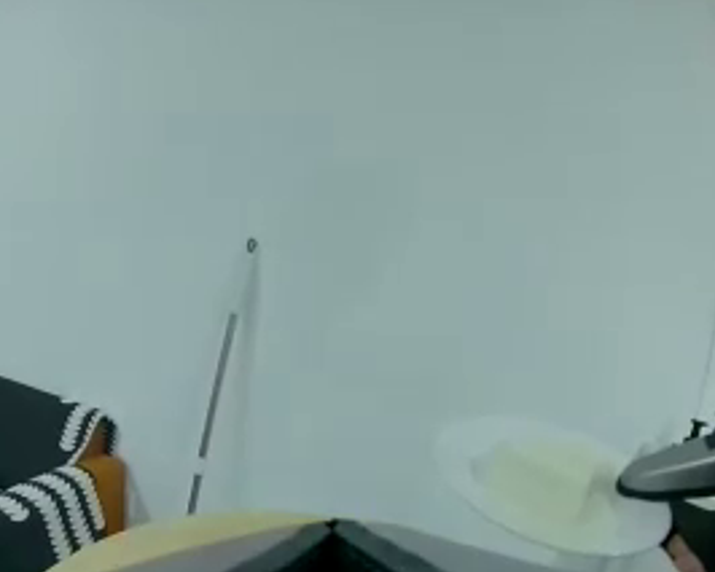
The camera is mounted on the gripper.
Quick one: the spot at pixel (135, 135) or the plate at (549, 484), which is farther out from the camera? the spot at pixel (135, 135)
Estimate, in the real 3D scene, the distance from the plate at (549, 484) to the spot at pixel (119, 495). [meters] 1.069 metres
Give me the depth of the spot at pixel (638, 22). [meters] 0.858 metres
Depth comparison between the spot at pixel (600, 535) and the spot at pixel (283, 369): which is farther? the spot at pixel (283, 369)
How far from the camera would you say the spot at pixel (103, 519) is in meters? 0.761 metres
